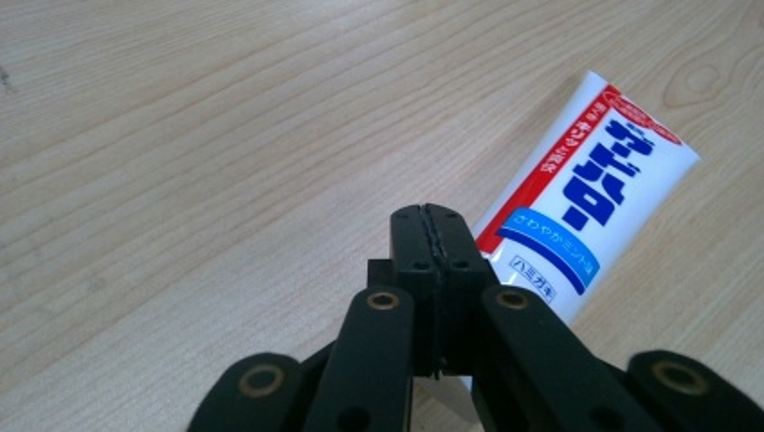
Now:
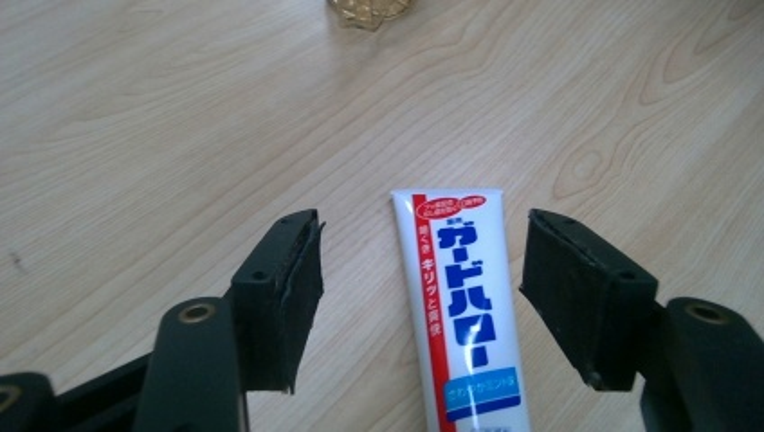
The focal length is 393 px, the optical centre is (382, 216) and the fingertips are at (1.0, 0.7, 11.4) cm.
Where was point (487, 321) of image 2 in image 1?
[607, 207]
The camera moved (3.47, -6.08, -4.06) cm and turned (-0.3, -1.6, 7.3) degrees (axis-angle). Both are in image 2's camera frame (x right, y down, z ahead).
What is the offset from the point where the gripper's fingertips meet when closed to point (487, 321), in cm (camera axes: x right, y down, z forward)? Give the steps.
In image 1: (607, 207)
Lens distortion: small
Without the rotation = (607, 207) rotated by (0.3, 1.6, -7.3) degrees = (619, 175)
Shift in y = 175 - 321 = -146 px
Pixels from centre = 175 - 216 = -41 px
Depth = (focal length * move down - pixels from centre * move ahead) / shift = (393 * (-6.08) - (-41) * (-4.06)) / (-146) = (-2389.44 - 166.46) / (-146) = -2555.9 / (-146) = 17.5 cm
Right of the camera = (x - centre x) * depth / focal length = (487 - 382) * 17.5 / 393 = 4.7 cm
Down from the camera = (y - centre y) * depth / focal length = (321 - 216) * 17.5 / 393 = 4.7 cm
From the fingertips = (right, down, depth) - fingertips = (4.7, 4.7, 17.5) - (1.0, 0.7, 11.4) = (3.7, 4.0, 6.1) cm
Between the fingers? no
